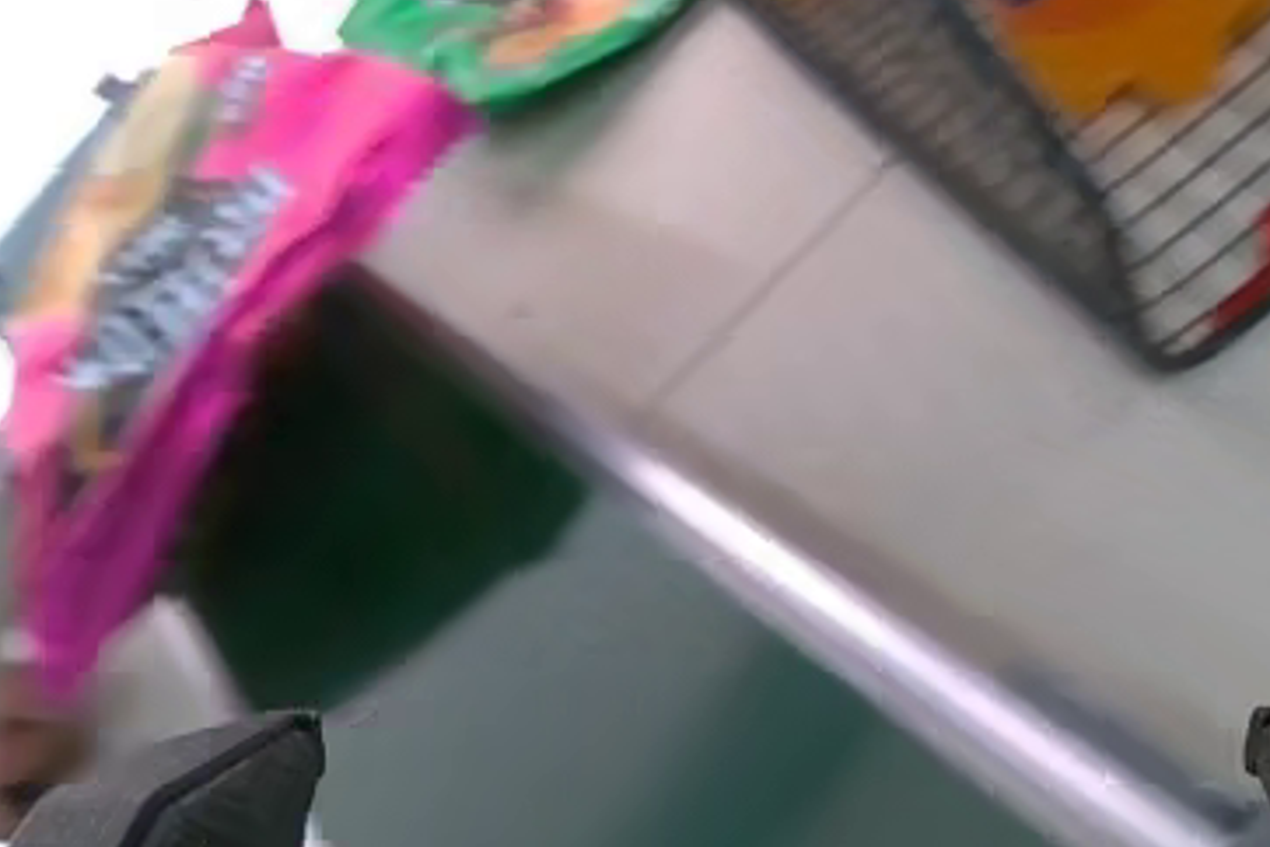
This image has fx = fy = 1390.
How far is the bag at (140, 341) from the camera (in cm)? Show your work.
Actual size: about 14.2 cm
Edges: (14, 528), (337, 54)
Apparent size = sqrt((337 - 14)^2 + (528 - 54)^2) = 574 px
Distance = focal length * actual size / apparent size = 1390 * 14.2 / 574 = 34.4 cm
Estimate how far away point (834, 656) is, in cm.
19.4
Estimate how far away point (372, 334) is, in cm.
32.6
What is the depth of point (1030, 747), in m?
0.17
